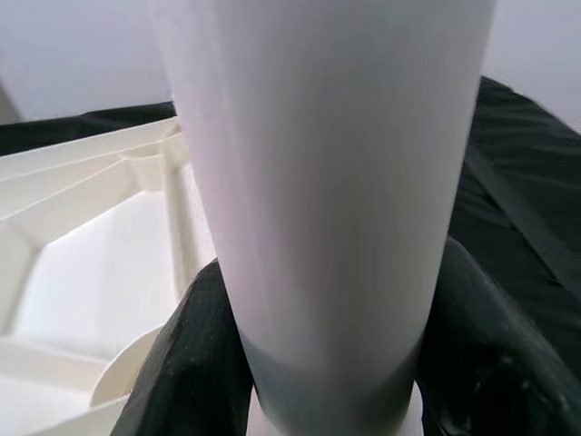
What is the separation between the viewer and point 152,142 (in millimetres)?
282

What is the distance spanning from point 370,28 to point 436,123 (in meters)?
0.02

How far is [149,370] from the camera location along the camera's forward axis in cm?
5.6

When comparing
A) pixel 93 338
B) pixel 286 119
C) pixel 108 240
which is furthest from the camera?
pixel 108 240

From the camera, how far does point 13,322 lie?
0.18 meters

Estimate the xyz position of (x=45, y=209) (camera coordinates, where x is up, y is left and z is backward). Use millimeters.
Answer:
(3, 168, -251)

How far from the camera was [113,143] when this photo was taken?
0.28 metres

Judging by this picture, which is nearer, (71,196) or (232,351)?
(232,351)

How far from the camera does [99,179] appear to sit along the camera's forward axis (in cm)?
26.7

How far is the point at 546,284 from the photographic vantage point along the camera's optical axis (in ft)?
0.64

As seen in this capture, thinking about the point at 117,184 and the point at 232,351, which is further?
the point at 117,184

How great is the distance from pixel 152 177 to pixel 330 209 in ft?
0.80

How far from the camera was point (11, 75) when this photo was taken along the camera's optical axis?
453 millimetres

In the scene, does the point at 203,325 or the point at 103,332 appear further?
the point at 103,332

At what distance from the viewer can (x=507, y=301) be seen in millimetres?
60

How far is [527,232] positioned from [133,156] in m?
0.28

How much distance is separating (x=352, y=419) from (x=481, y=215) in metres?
0.22

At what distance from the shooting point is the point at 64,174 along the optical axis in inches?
10.73

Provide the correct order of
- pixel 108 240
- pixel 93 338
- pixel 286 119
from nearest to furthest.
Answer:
pixel 286 119 < pixel 93 338 < pixel 108 240

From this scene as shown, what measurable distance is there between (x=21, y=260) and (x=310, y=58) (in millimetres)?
248

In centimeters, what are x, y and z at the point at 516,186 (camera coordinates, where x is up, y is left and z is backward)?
(2.0, -16.9, -27.5)

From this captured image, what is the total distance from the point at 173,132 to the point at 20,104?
33.0cm

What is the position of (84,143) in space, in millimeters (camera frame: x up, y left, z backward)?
(55, 159, -282)
